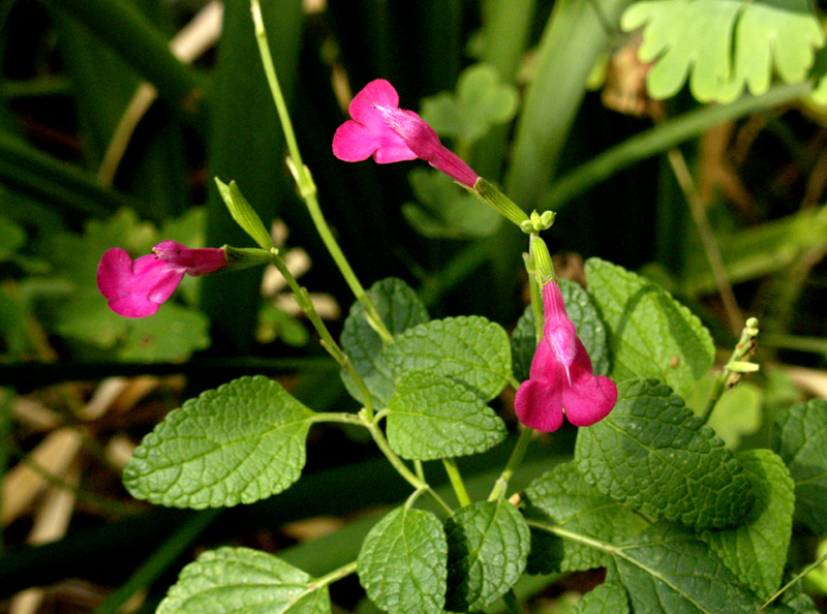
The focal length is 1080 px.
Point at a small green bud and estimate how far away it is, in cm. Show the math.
Location: (244, 213)
Opposite edges: (216, 177), (269, 248)
Size in pixels = √((269 − 216)² + (248 − 177)²) = 89 px
Real size ≈ 1.3 cm
Depth = focal length × real size / size in pixels = 1080 × 1.3 / 89 = 15.8 cm
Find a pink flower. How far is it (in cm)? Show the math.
Location: (561, 375)
Opposite edges: (552, 281), (561, 425)
Size in pixels = √((561 − 552)² + (425 − 281)²) = 144 px
Real size ≈ 2.0 cm
Depth = focal length × real size / size in pixels = 1080 × 2.0 / 144 = 15.0 cm
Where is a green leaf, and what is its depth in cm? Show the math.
Location: (222, 448)
Opposite edges: (125, 483), (313, 415)
Size in pixels = √((313 − 125)² + (483 − 415)²) = 200 px
Real size ≈ 3.1 cm
Depth = focal length × real size / size in pixels = 1080 × 3.1 / 200 = 16.7 cm
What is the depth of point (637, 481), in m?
0.158
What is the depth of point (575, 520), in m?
0.171
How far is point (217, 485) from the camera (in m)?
0.163
